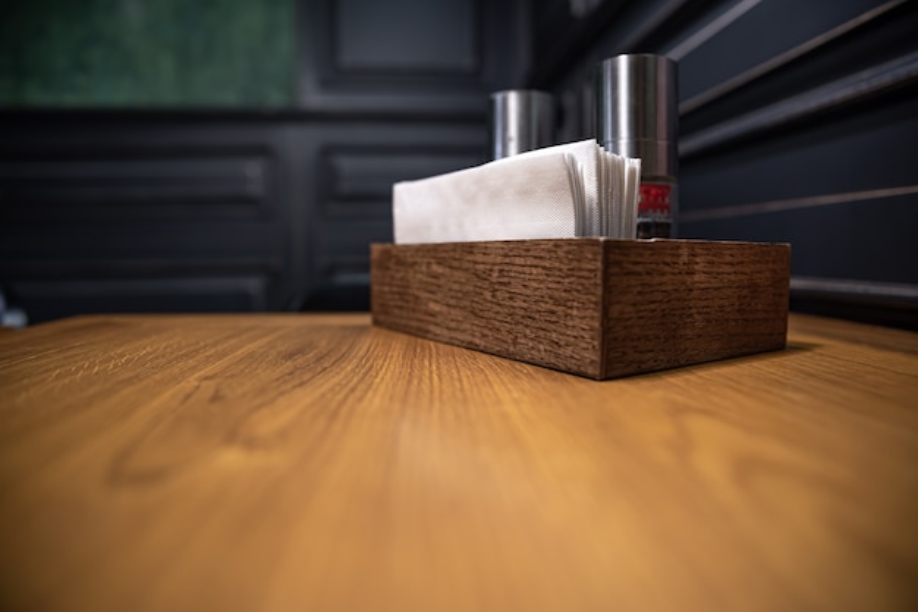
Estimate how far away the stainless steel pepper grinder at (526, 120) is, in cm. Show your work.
Edge pixels: (510, 89), (510, 156)
Physical span ≈ 5.8 cm
Apparent span = 156 − 89 = 67 px
Focal length ≈ 620 px
Depth = focal length × physical span / apparent span = 620 × 5.8 / 67 = 53.7 cm
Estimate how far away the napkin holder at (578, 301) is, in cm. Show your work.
Edge pixels: (370, 309), (789, 309)
Physical span ≈ 22.7 cm
Apparent span = 789 − 370 = 419 px
Depth = focal length × physical span / apparent span = 620 × 22.7 / 419 = 33.6 cm
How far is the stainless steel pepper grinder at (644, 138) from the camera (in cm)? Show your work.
Edge pixels: (639, 54), (639, 238)
Physical span ≈ 12.4 cm
Apparent span = 238 − 54 = 184 px
Depth = focal length × physical span / apparent span = 620 × 12.4 / 184 = 41.8 cm
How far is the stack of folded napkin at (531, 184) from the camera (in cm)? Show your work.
Edge pixels: (392, 194), (638, 189)
Physical span ≈ 13.9 cm
Apparent span = √((638 − 392)² + (194 − 189)²) = 246 px
Depth = focal length × physical span / apparent span = 620 × 13.9 / 246 = 35.0 cm
